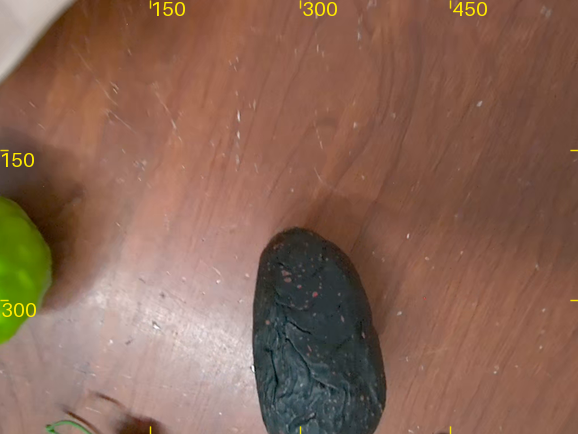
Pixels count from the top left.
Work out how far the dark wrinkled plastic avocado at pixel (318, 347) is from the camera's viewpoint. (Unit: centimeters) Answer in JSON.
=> {"result_cm": 14.3}
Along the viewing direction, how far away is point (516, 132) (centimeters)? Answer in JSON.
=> {"result_cm": 18.0}
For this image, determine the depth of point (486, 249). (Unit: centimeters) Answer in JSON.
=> {"result_cm": 18.6}
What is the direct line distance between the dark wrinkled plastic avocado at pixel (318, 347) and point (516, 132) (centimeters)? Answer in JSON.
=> {"result_cm": 13.0}
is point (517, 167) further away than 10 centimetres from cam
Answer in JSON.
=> {"result": true}
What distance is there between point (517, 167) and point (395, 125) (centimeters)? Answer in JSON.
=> {"result_cm": 5.9}
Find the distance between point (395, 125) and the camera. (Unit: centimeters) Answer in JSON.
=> {"result_cm": 18.4}
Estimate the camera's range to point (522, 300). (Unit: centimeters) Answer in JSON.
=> {"result_cm": 18.7}
